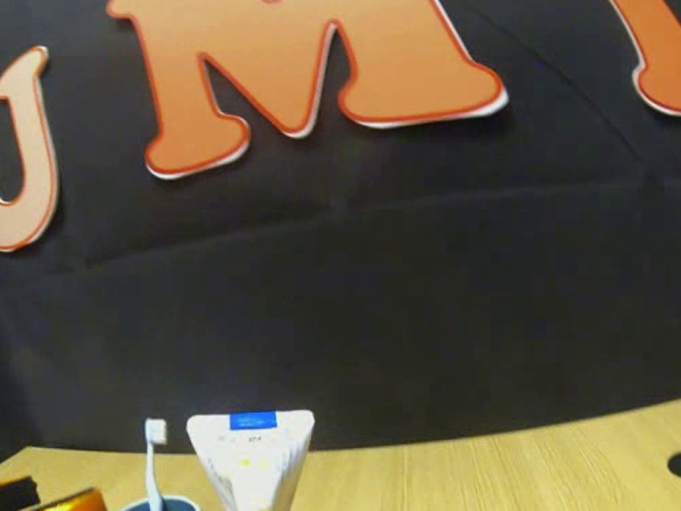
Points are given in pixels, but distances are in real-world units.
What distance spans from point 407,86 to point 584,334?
12.21 inches

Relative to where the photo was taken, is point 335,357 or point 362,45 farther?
point 335,357

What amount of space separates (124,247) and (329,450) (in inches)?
14.10

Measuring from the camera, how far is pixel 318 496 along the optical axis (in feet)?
1.203

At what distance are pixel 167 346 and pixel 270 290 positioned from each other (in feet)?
0.513

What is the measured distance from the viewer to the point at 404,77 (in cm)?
36.3

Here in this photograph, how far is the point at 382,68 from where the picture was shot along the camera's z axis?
364 millimetres

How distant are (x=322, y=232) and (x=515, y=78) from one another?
254 mm

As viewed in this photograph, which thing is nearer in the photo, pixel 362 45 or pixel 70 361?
pixel 362 45

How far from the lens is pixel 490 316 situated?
0.402m

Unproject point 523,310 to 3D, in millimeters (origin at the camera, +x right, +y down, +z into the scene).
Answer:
(179, 51, 395)

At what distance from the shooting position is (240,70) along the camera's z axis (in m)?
0.386

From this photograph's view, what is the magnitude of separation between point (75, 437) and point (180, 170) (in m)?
0.497

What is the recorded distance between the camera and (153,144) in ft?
1.379

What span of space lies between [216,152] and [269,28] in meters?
0.157

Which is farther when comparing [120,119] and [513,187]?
[120,119]

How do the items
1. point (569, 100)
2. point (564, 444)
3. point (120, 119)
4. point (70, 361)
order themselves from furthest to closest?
point (70, 361)
point (120, 119)
point (564, 444)
point (569, 100)

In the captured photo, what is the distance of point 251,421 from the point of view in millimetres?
148

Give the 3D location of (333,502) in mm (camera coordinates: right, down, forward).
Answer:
(3, 262, 355)

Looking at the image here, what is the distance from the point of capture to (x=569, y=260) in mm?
377

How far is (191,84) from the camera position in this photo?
39.8cm

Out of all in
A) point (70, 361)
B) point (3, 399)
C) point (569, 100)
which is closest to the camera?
point (569, 100)

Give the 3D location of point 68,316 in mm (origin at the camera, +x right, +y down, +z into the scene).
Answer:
(-353, 77, 487)
